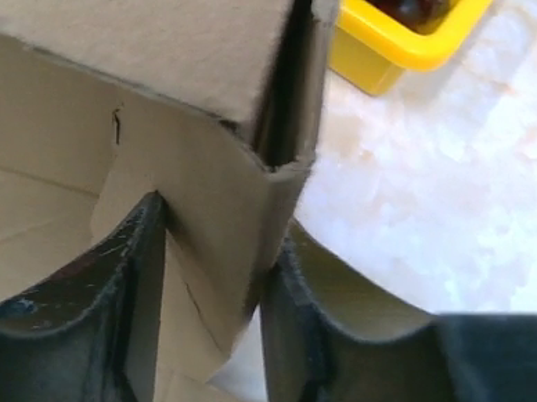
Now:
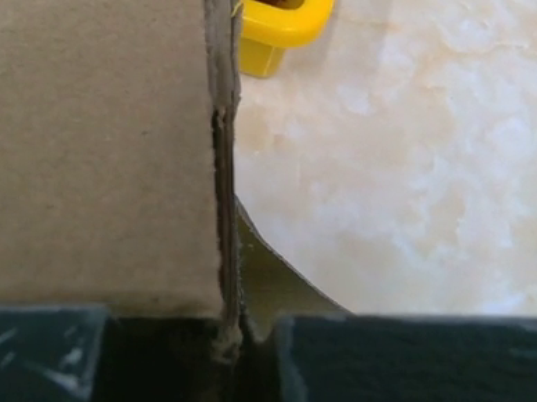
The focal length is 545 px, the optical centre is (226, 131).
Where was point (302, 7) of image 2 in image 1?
[430, 36]
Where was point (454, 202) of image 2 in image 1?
[518, 271]
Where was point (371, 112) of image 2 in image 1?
[463, 160]
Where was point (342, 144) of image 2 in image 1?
[425, 179]
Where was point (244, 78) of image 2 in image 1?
[352, 86]
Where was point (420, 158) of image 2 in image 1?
[497, 218]
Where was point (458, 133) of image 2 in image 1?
out of view
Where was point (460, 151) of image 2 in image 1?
out of view
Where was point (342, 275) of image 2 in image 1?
hidden
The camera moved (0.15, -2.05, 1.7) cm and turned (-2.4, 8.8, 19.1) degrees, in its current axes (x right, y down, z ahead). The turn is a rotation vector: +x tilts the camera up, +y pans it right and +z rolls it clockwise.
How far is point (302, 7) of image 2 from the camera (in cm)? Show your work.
Same point in image 1: (430, 36)
Lens distortion: small
Without the rotation = (430, 36) rotated by (2.4, -8.8, -19.1) degrees = (298, -30)
Disparity in y = -30 - 7 = -37 px
Pixels from centre = -30 - 131 = -161 px
Depth = (focal length * move down - pixels from centre * move ahead) / disparity = (545 * (-2.05) - (-161) * 1.7) / (-37) = (-1117.25 - (-273.7)) / (-37) = -843.55 / (-37) = 22.8 cm
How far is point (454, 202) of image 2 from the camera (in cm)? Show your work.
Same point in image 1: (518, 271)
Lens distortion: small
Without the rotation = (518, 271) rotated by (2.4, -8.8, -19.1) degrees = (441, 157)
Disparity in y = 157 - 202 = -45 px
Pixels from centre = 157 - 131 = 26 px
Depth = (focal length * move down - pixels from centre * move ahead) / disparity = (545 * (-2.05) - 26 * 1.7) / (-45) = (-1117.25 - 44.2) / (-45) = -1161.45 / (-45) = 25.8 cm
